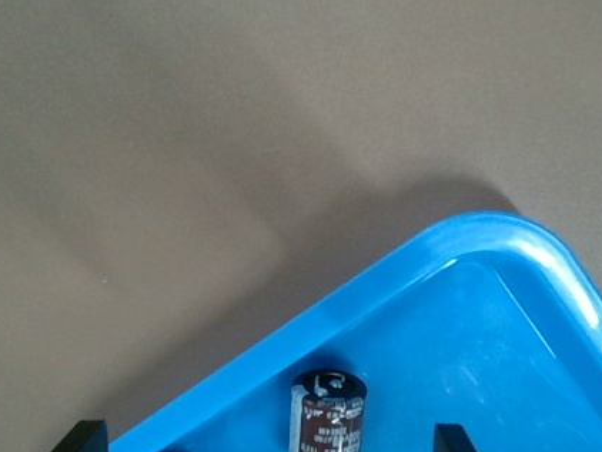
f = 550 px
Q1. what's the real distance point (110, 197) to point (140, 374)
Report lengths in centimetres. A rough figure will do. Tell me briefly.
A1. Taking depth into account, point (110, 197) and point (140, 374) are 8 centimeters apart.

Q2. How far away from the viewer does point (440, 283) sit, in centimetres? A rough figure will do. Tell me briefly.
A2. In camera coordinates, point (440, 283) has a depth of 22 centimeters.

Q3. How far does the camera sit from point (334, 116), in centimetres? A rough figure will do. Tell me briefly.
A3. Point (334, 116) is at a depth of 22 centimeters.

Q4. Checking: how far is point (140, 374) from my camera right now, in centimetres? A rough figure will do. Tell me briefly.
A4. The estimated depth of point (140, 374) from the camera is 25 centimeters.

Q5. What's the range from the camera to point (305, 168), in centimetres? A rough figure will do. Tell me briefly.
A5. The depth of point (305, 168) is 22 centimeters.

Q6. Is point (368, 84) at less than 12 centimeters from the camera?
A6. No

